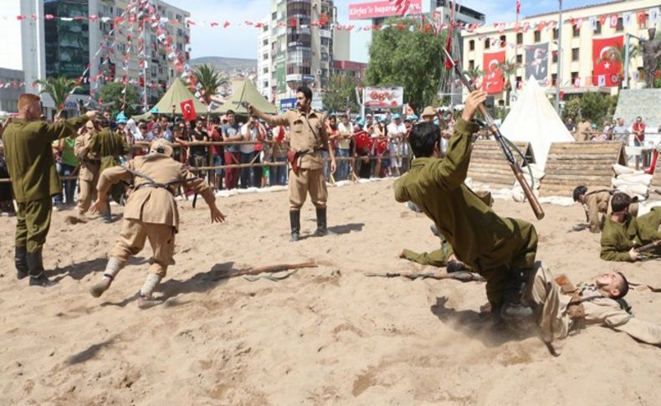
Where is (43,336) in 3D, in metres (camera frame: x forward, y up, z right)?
(4.45, -0.98, -2.10)

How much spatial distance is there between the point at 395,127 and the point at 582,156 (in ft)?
19.6

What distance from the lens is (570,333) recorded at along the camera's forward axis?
13.0 ft

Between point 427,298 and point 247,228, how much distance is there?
398 cm

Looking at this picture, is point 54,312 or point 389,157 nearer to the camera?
point 54,312

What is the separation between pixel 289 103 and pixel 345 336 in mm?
48736

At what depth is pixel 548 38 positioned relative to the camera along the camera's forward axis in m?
67.3

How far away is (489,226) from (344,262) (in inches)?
106

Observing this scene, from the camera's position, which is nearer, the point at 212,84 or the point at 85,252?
the point at 85,252

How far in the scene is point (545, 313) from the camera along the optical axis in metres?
3.79

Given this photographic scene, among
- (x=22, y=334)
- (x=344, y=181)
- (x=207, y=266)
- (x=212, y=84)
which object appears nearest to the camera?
(x=22, y=334)

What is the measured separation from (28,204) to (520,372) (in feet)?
15.8

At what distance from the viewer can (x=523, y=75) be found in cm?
7000

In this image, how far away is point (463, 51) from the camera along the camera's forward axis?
257 ft

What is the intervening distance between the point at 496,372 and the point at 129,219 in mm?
3216

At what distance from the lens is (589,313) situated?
407 centimetres

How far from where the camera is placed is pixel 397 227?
809 centimetres

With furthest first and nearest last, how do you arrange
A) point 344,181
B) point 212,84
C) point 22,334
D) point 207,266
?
point 212,84, point 344,181, point 207,266, point 22,334

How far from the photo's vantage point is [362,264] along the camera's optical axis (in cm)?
613

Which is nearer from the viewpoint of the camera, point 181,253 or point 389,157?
point 181,253

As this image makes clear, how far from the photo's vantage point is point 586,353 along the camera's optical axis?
11.7 ft

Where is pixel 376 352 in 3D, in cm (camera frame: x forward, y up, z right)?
(387, -95, 29)

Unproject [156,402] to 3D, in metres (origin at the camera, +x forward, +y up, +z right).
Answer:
(3.38, -1.11, -0.96)
